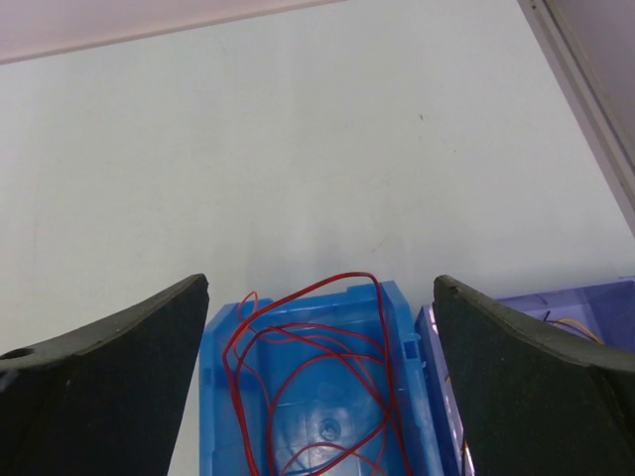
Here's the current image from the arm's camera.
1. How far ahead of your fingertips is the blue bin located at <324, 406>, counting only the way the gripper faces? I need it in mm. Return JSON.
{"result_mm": 24}
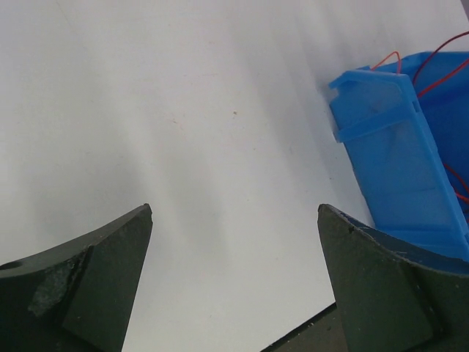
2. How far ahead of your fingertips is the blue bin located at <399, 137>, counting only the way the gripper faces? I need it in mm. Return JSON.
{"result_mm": 139}
